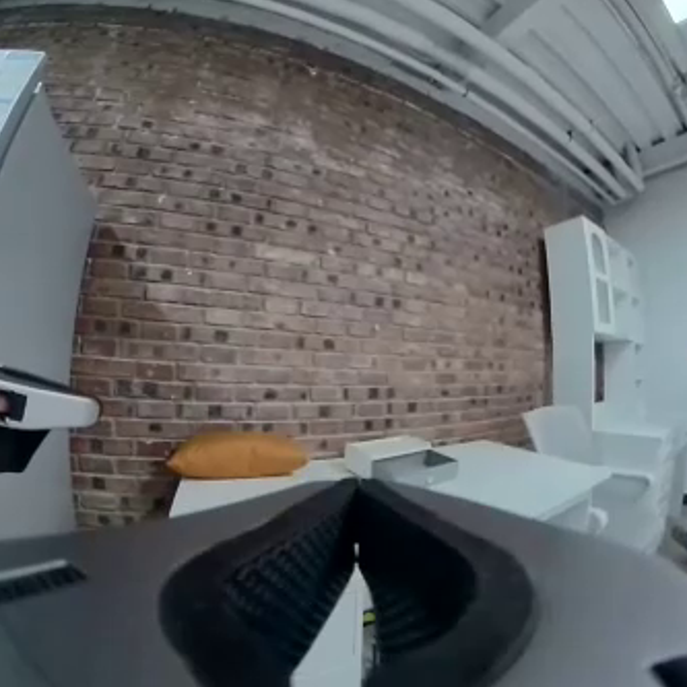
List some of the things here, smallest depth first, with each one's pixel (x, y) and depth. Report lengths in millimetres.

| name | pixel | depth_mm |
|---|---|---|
| orange pillow | [225, 454] | 738 |
| white box | [360, 456] | 872 |
| white cabinet | [597, 296] | 1511 |

